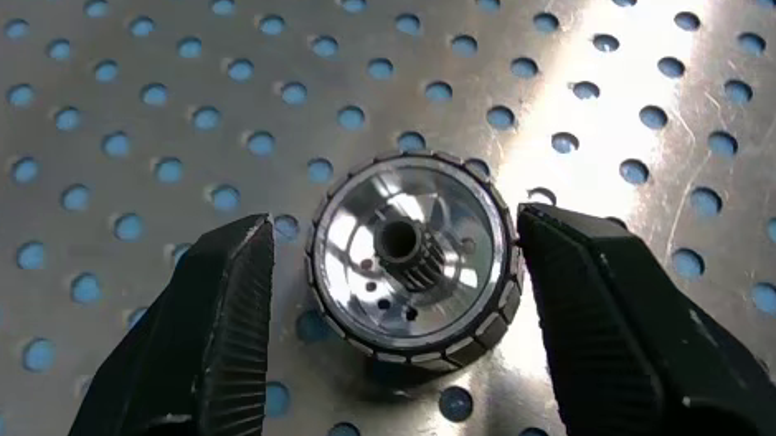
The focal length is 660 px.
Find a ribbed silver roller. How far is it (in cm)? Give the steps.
Location: (411, 256)
Opposite edges: (413, 152), (413, 364)
Span in the image = 364 - 152 = 212 px
Actual span ≈ 4.2 cm
Distance = focal length · actual span / span in the image = 660 · 4.2 / 212 = 13.1 cm
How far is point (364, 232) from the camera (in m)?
0.13
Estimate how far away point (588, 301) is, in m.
0.08
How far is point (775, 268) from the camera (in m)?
0.15
